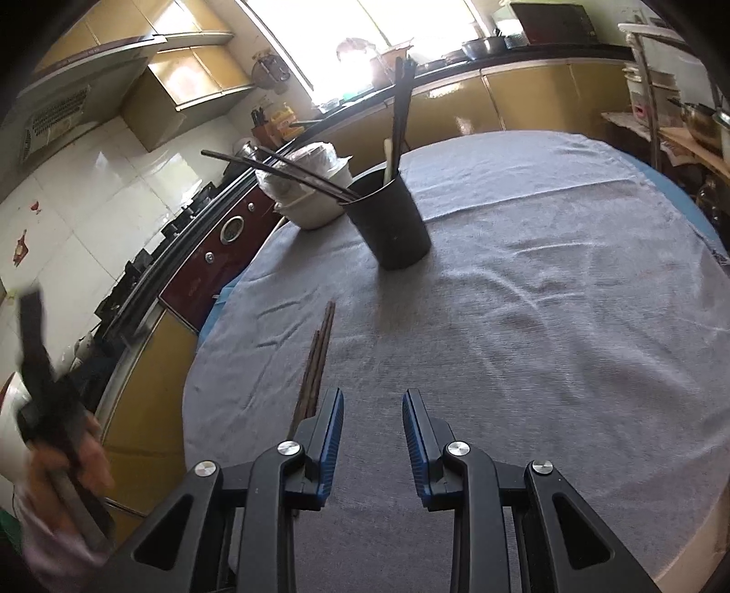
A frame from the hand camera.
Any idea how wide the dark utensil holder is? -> about 0.070 m
